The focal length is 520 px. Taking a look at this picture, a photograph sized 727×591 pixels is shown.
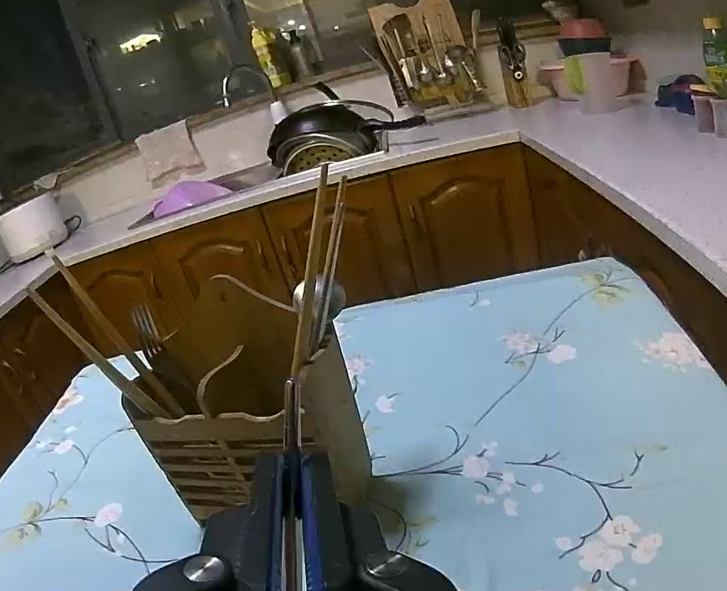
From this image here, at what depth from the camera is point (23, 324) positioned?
1.253m

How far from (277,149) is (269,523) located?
1.444 m

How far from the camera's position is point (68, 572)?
13.46 inches

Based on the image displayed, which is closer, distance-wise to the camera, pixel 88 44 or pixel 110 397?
pixel 110 397

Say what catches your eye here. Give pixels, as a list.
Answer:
- fork (151, 336)

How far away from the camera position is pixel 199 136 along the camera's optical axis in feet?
5.921

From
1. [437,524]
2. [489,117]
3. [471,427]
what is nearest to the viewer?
[437,524]

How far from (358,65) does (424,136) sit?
1.464 feet

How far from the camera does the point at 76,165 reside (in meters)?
1.903

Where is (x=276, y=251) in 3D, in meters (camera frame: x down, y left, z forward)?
(-0.123, 0.238, 1.408)

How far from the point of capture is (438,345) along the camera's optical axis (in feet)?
1.762

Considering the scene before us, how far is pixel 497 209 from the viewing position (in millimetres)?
1326

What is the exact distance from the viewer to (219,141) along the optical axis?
1.810 meters

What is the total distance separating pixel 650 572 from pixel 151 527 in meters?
0.387

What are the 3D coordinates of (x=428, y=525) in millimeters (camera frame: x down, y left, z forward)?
(158, -49, 333)

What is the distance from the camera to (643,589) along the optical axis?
23.6 centimetres

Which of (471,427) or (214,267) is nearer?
(471,427)

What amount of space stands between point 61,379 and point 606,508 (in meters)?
1.515
